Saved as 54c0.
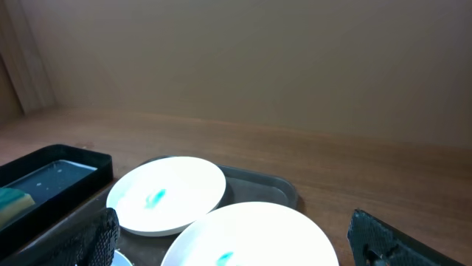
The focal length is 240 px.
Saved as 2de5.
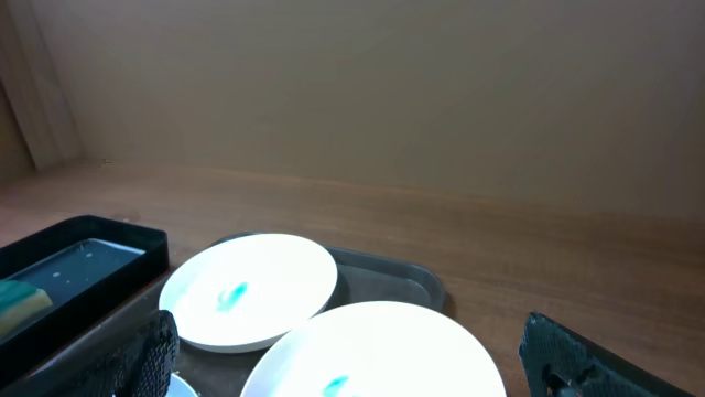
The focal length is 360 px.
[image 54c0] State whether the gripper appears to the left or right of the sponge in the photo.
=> Right.
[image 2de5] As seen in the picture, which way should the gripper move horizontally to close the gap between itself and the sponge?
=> Left.
